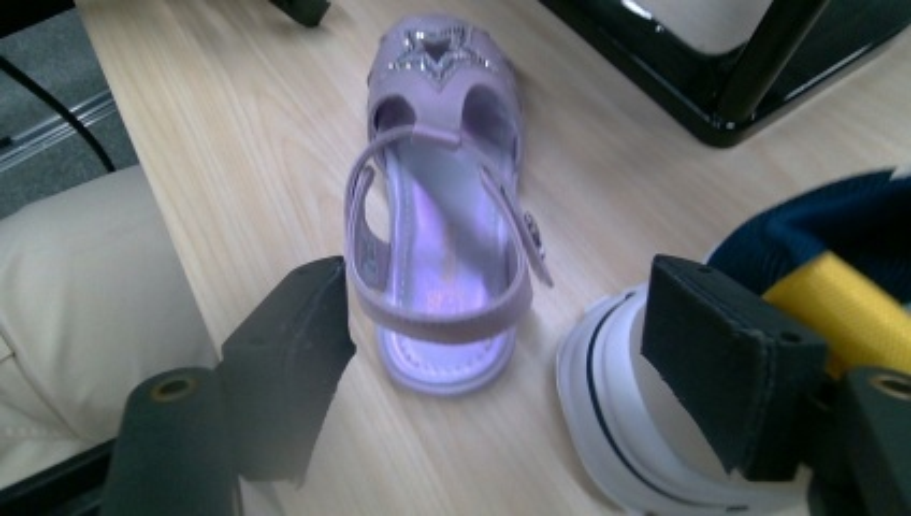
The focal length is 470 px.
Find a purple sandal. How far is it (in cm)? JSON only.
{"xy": [441, 284], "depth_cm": 18.4}
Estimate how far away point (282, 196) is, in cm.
22.8
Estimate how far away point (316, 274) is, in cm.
9.1
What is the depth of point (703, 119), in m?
0.211
